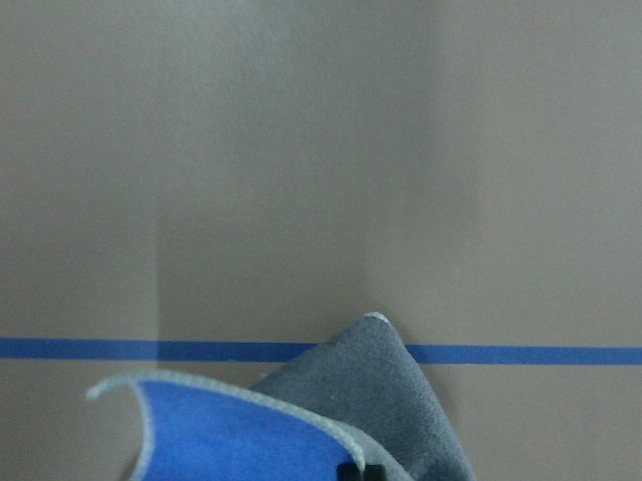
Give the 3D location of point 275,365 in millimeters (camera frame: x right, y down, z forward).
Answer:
(-24, 65, 238)

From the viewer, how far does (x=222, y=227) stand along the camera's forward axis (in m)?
0.233

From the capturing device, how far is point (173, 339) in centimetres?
23.3

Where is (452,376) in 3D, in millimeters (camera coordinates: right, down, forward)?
(70, 74, 249)

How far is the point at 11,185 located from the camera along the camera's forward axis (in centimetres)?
22.1

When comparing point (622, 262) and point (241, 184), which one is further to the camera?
point (622, 262)

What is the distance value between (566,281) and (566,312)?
17 millimetres

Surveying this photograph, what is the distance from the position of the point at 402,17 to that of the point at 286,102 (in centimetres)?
7.5

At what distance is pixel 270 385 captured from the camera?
0.230 m

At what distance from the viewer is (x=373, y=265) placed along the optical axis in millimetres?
243

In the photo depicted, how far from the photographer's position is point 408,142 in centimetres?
24.3

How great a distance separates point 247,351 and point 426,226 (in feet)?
0.372

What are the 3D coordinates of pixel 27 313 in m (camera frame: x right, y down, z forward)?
(-0.143, 0.036, 0.224)

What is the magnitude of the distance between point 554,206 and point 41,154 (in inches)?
10.40

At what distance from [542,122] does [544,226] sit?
0.186 feet

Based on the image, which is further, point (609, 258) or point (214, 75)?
point (609, 258)

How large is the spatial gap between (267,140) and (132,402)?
0.147 m

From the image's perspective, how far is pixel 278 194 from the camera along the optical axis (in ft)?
0.774

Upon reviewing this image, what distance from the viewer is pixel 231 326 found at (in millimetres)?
236

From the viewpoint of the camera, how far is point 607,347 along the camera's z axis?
0.259 metres
